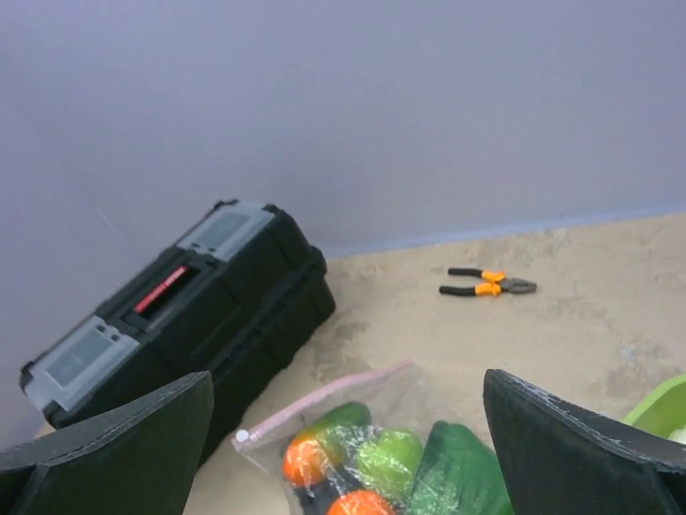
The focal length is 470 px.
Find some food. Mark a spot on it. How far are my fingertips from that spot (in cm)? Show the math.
Where the fingertips would meet: pixel (343, 378), depth ≈ 14.6 cm
Food: pixel (388, 456), depth ≈ 47.5 cm
Ahead = object depth - fingertip depth = 47.5 - 14.6 = 32.9 cm
Right of the fingertips ≈ 4.1 cm
Down from the fingertips ≈ 16.2 cm
Straight-line distance = sqrt(ahead^2 + right^2 + down^2) = sqrt(32.9^2 + 4.1^2 + 16.2^2) = 36.9 cm
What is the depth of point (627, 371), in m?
0.537
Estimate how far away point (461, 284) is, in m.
0.737
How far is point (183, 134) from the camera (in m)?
0.830
